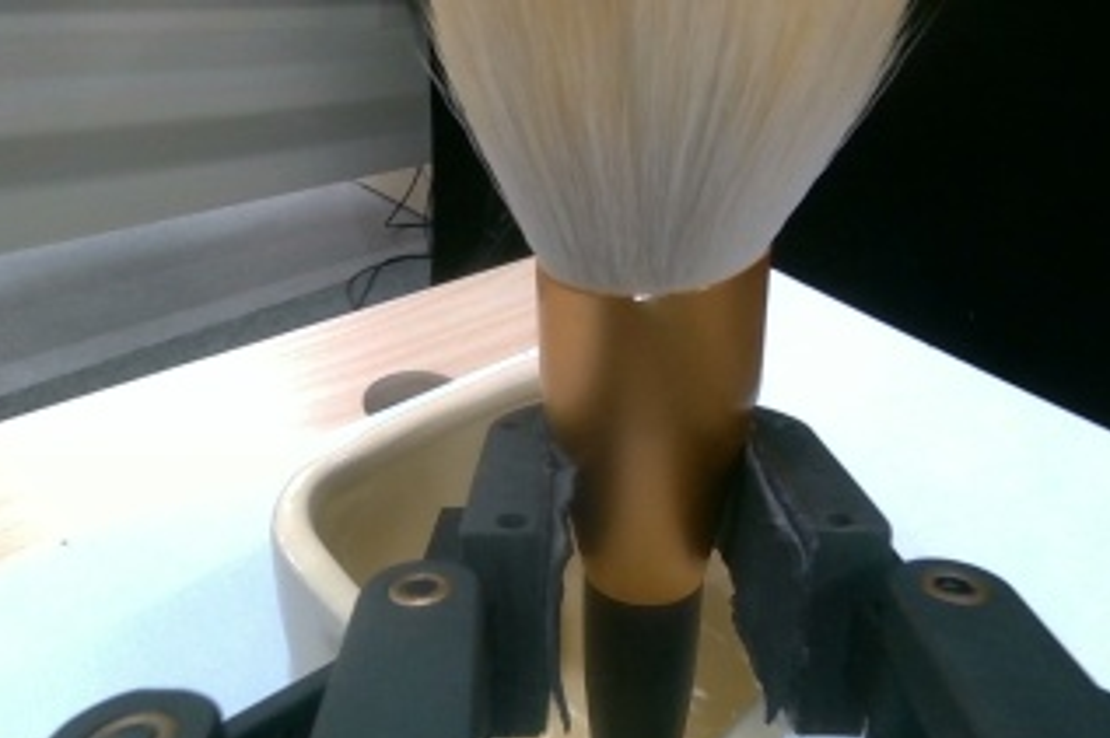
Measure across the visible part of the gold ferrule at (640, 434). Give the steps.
Real size ≈ 2.2 cm
Opposite edges: (559, 440), (744, 428)
Apparent size = √((744 − 559)² + (440 − 428)²) = 185 px
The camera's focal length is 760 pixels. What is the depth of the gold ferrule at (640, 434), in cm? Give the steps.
Depth = focal length × real size / apparent size = 760 × 2.2 / 185 = 9.0 cm
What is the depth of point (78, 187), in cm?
118.1
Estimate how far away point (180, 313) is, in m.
1.498
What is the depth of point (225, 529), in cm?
24.8
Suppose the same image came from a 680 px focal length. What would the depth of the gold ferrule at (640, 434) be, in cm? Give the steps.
Depth = focal length × real size / apparent size = 680 × 2.2 / 185 = 8.1 cm
